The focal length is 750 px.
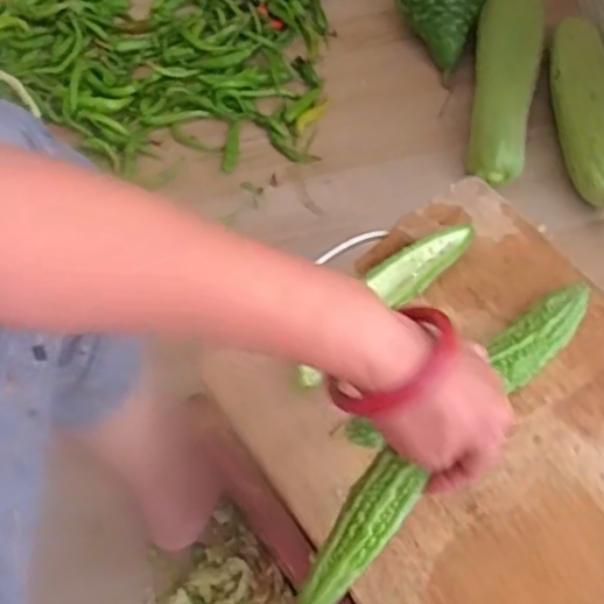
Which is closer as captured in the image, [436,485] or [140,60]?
[436,485]

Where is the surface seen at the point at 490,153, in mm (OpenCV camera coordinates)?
(226, -178, 885)

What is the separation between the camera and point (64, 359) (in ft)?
1.629

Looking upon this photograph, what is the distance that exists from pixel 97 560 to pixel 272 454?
322mm

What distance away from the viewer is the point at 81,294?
0.328 m

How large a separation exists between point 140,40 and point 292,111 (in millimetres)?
256

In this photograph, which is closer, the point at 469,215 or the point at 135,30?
the point at 469,215

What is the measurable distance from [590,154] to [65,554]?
706 millimetres

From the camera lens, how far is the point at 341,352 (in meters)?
0.361

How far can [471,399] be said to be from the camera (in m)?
0.374

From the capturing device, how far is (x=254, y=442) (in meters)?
0.520

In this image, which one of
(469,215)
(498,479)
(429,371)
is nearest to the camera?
(429,371)

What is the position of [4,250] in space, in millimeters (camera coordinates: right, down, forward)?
(-119, -21, 303)

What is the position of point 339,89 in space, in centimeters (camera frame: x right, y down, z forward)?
(5.2, -29.3, 102.0)

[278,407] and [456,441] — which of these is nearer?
[456,441]

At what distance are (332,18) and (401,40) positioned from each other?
0.358 ft

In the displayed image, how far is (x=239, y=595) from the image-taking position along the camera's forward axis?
0.697m

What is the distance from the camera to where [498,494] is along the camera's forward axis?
1.682 feet

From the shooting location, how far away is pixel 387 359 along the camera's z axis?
36.3cm

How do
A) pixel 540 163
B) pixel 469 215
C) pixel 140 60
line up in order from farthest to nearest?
pixel 140 60 > pixel 540 163 > pixel 469 215

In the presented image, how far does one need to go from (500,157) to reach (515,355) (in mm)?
411

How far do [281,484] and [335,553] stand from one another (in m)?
0.098

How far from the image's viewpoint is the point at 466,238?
593 millimetres
